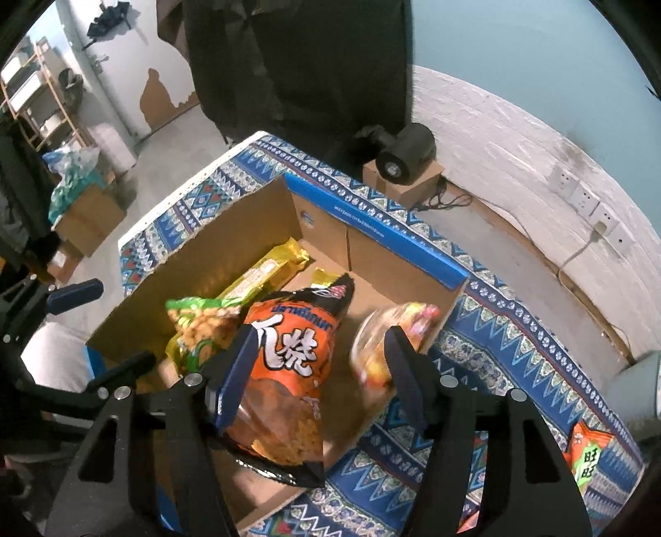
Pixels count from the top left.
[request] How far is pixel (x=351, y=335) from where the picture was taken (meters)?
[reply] About 0.273 m from the camera.
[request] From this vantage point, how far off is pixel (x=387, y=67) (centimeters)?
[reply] Its depth is about 52.1 cm.
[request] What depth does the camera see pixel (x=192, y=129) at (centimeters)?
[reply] It's 149.9 cm away.
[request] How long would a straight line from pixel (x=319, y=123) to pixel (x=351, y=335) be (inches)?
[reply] 20.4 in
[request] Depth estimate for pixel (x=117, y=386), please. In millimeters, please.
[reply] Somewhere near 100 mm.
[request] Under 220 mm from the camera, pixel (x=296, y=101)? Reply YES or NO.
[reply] NO
